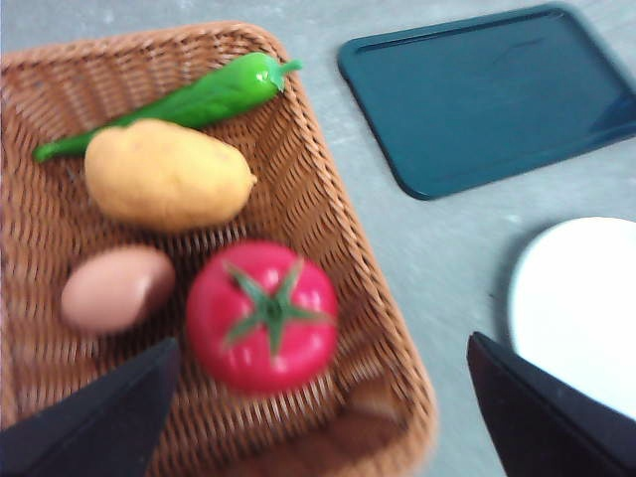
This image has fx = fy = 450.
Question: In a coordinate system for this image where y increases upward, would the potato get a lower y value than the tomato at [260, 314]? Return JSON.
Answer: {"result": "no"}

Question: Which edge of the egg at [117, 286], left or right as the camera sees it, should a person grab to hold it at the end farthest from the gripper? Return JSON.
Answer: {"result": "left"}

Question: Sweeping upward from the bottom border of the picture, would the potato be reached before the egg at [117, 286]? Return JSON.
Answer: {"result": "no"}

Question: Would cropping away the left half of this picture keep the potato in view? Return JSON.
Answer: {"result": "no"}

